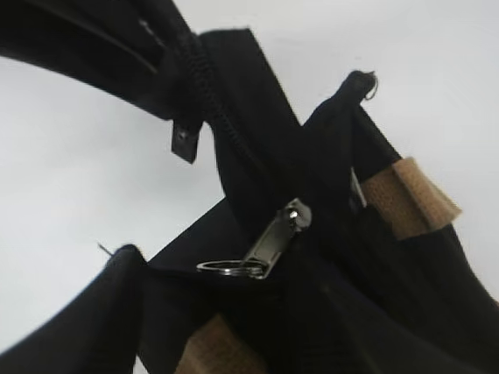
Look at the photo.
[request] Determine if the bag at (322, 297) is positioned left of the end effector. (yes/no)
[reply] No.
